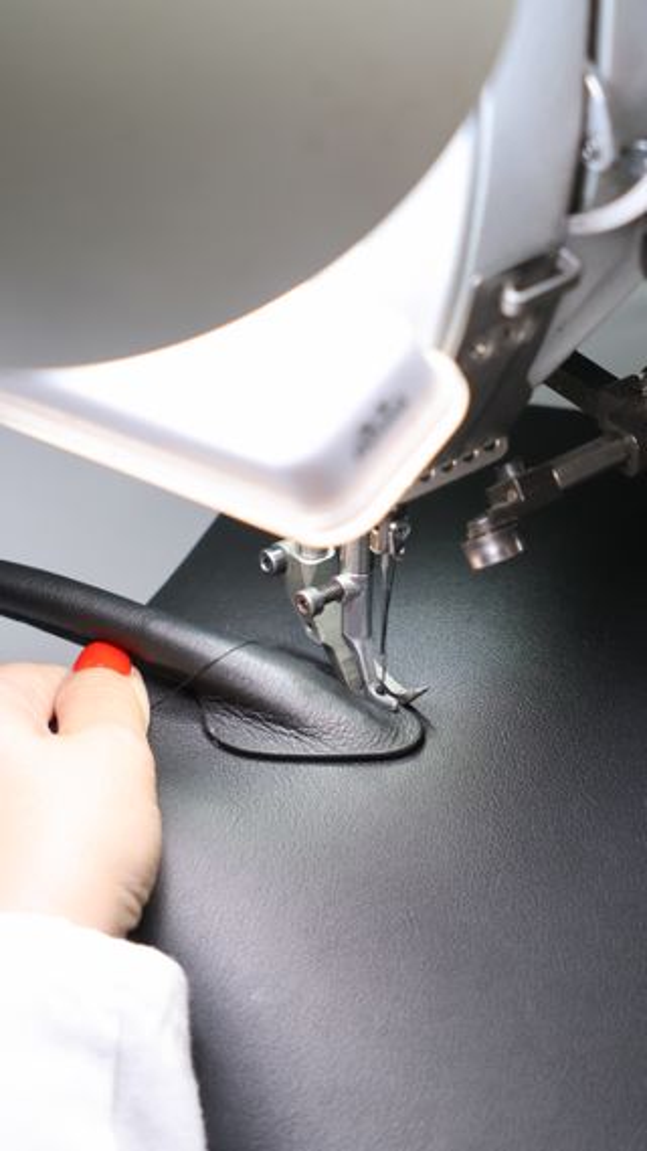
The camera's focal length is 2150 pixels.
<question>depth of the metal lever located at (536, 494)
Use m. Roughly is fine.</question>
<answer>0.46</answer>
<question>Distance of the presser foot located at (348, 603) from the lens, in m? Roughly is fine.</question>
<answer>0.48</answer>
<question>What is the true 3D distance from the spot at (348, 822) to the presser foot located at (348, 603), in m? Roughly is fine.</question>
<answer>0.05</answer>
<question>Between the spot at (296, 92) and the spot at (81, 688), which is further from where the shot was taken?</question>
<answer>spot at (81, 688)</answer>
